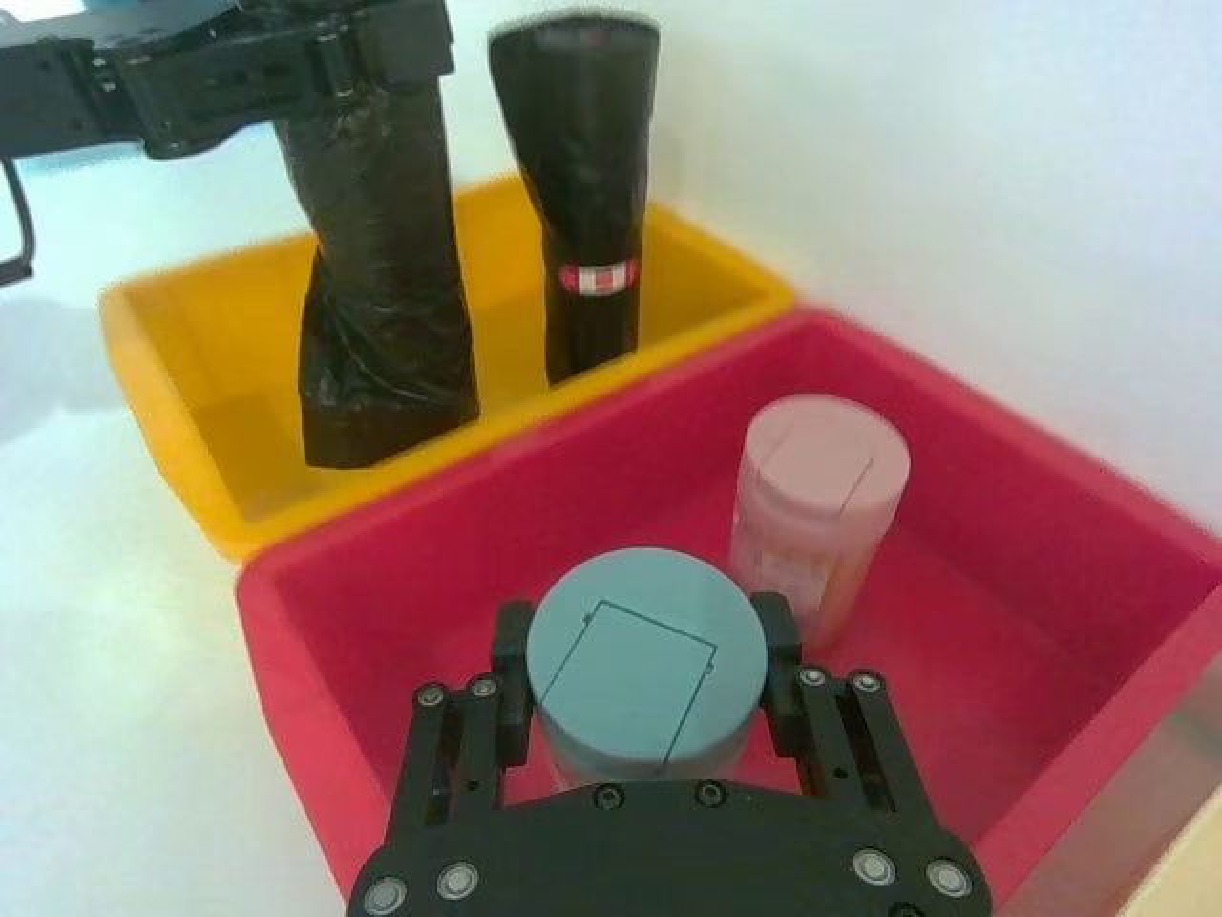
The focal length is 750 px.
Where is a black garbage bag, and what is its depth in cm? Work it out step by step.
Pixel: (382, 289)
Opposite edges: (309, 282), (459, 266)
Apparent span = sqrt((459 - 309)^2 + (282 - 266)^2) = 151 px
Physical span: about 5.1 cm
Distance from the camera = focal length * physical span / apparent span = 750 * 5.1 / 151 = 25.3 cm
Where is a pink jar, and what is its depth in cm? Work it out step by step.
Pixel: (823, 499)
Opposite edges: (737, 480), (877, 547)
Apparent span = sqrt((877 - 737)^2 + (547 - 480)^2) = 155 px
Physical span: about 4.5 cm
Distance from the camera = focal length * physical span / apparent span = 750 * 4.5 / 155 = 21.8 cm
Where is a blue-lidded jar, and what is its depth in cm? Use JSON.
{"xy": [631, 660], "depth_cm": 14.6}
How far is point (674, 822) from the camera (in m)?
0.100
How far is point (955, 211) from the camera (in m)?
0.251
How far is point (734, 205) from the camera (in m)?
0.330
